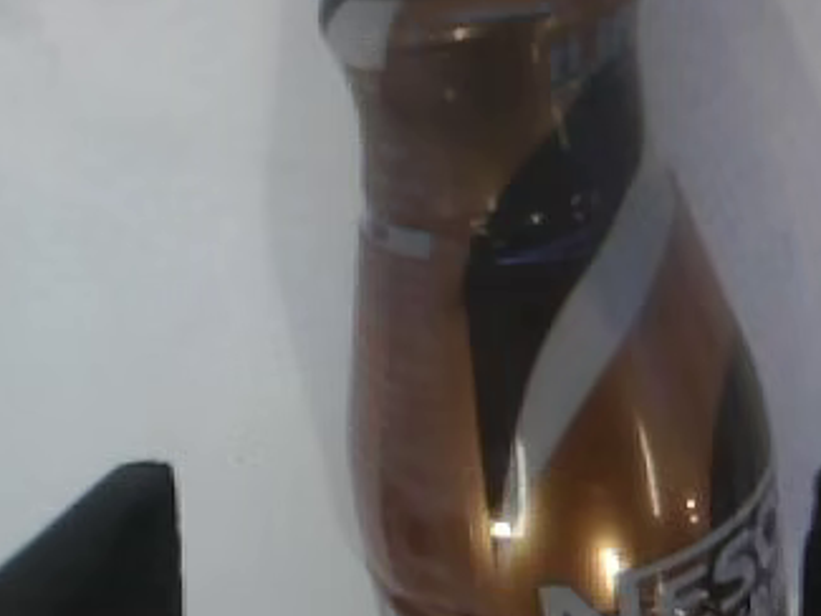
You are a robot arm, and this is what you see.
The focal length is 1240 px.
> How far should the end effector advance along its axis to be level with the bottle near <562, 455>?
2.2 cm
